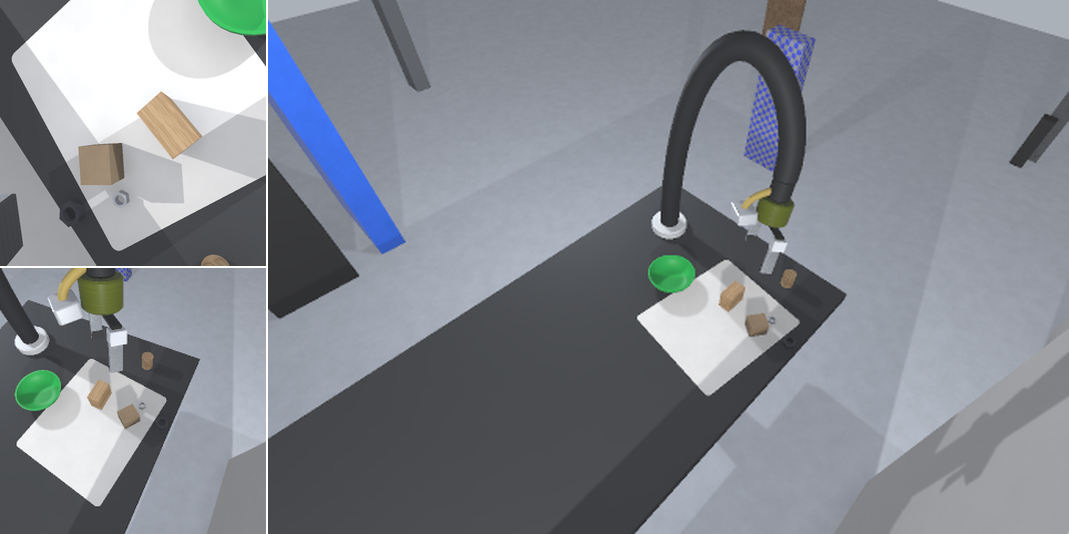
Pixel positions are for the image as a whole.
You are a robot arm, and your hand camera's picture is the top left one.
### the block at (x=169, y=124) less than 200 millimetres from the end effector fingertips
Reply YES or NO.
YES

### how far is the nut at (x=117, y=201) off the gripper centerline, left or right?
0.041 metres left

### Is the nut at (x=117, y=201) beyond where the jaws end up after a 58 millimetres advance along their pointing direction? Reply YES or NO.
YES

